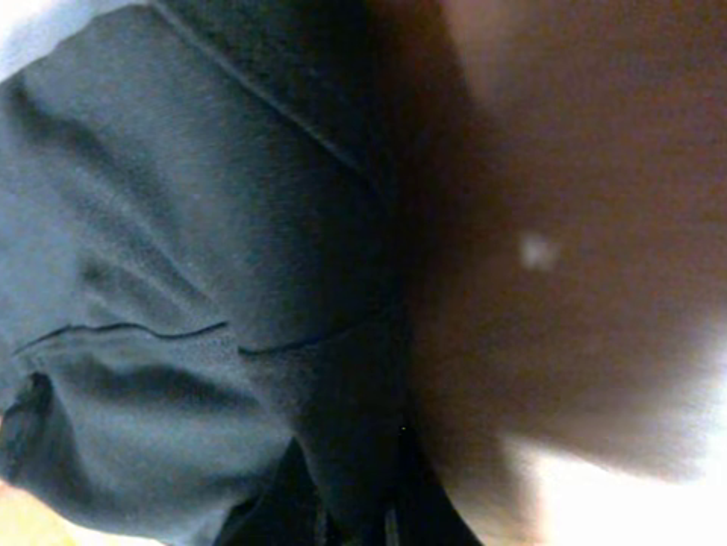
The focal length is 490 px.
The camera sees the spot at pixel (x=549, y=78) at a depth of 0.052 m.
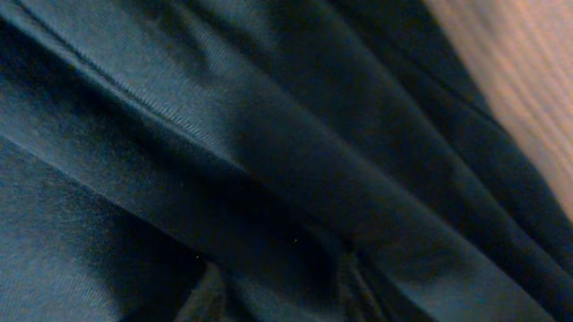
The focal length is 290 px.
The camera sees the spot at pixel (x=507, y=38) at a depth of 0.125 m.
